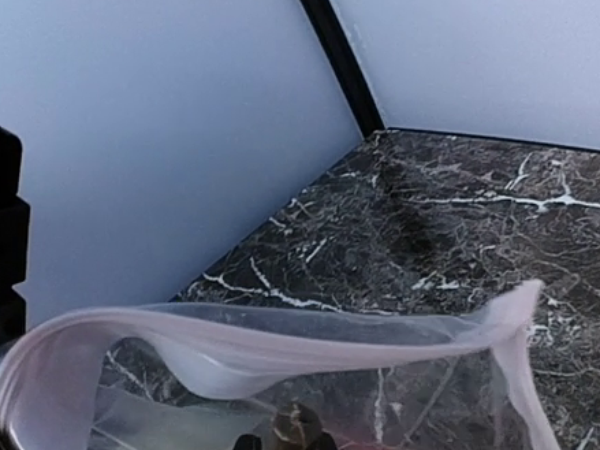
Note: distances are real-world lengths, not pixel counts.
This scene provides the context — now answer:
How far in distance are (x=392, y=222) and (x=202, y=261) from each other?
0.913ft

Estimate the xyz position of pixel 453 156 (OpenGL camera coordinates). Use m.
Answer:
(0.191, 0.084, -0.558)

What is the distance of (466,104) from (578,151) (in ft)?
0.595

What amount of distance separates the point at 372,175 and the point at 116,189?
0.330 meters

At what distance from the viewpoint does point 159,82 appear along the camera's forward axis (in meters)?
0.562

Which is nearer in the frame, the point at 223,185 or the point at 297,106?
the point at 223,185

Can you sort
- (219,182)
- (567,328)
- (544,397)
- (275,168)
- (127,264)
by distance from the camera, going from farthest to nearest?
(275,168) > (219,182) > (127,264) > (567,328) > (544,397)

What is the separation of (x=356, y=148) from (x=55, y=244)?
446 mm

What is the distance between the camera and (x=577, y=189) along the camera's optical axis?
40.8 cm

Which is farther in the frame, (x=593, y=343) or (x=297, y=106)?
(x=297, y=106)

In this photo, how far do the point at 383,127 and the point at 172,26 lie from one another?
0.375 m

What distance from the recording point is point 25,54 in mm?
458

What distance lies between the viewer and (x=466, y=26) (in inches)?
20.01

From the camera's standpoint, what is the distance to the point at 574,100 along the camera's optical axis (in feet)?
1.486

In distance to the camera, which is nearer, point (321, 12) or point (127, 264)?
point (127, 264)

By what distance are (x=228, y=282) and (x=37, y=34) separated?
0.380m

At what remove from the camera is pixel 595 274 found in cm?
32.5

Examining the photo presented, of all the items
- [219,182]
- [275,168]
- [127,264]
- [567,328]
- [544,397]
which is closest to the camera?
[544,397]

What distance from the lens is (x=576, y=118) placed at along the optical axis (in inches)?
18.32

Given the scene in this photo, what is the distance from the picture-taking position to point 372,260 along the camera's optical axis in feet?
1.544

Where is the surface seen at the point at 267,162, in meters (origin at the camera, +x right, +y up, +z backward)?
(-0.047, 0.091, -0.673)

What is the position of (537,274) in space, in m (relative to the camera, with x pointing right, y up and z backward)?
(0.198, -0.041, -0.356)

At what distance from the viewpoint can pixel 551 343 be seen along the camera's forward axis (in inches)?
11.77
